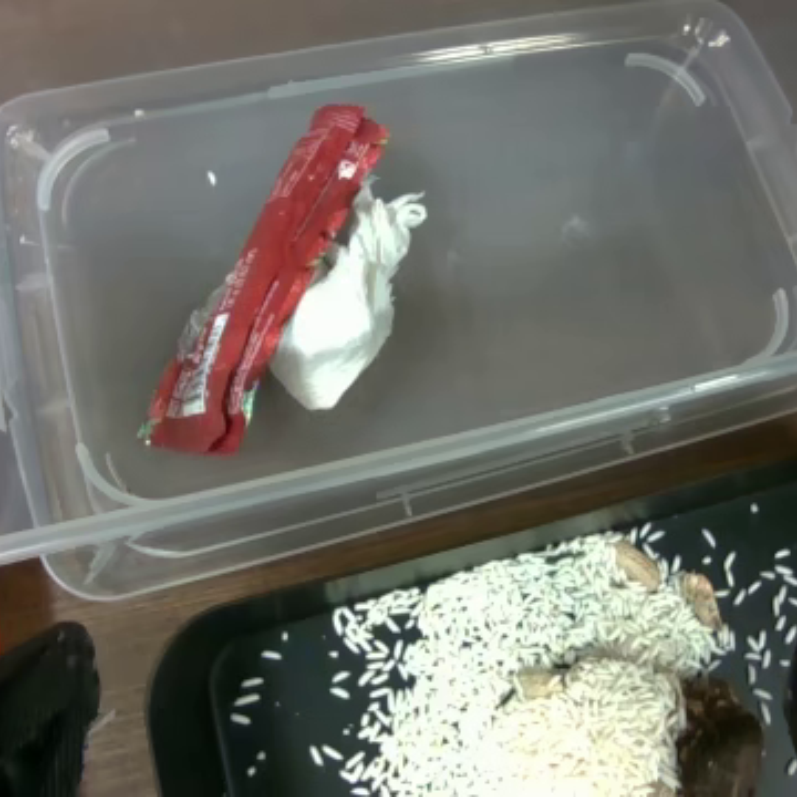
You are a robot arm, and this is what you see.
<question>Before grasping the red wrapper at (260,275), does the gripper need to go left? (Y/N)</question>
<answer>Y</answer>
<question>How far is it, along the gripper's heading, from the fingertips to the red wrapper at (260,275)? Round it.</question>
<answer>approximately 14 centimeters</answer>
